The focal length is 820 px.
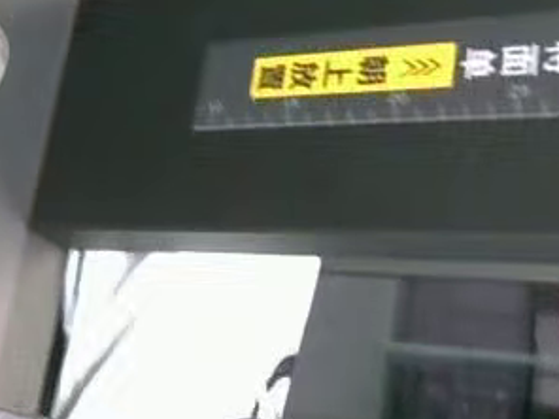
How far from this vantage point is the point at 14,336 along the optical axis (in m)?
0.369

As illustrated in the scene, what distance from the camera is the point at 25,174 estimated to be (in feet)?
1.228

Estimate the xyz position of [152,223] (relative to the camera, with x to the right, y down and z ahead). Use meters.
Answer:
(-0.056, 0.006, 0.354)

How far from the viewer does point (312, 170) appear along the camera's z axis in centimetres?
33.9

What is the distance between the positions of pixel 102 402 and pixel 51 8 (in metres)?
0.205

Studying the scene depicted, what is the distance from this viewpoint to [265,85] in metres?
0.361

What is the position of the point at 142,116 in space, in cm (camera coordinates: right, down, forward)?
(-6.4, -4.3, 37.7)

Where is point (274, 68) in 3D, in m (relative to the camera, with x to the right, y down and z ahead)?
(-0.004, -0.060, 0.362)

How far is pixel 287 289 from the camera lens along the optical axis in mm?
590

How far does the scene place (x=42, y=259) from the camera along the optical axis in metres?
0.388

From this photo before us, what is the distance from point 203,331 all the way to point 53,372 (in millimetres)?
103

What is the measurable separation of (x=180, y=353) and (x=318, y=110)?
0.182 m

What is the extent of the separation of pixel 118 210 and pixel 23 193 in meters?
0.050

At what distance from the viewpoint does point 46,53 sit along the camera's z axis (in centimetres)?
39.0

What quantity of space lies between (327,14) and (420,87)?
5.5 centimetres

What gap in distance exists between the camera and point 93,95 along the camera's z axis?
0.391 meters

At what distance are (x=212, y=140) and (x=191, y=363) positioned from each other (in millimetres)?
170

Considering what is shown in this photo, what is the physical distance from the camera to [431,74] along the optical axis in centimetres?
33.7
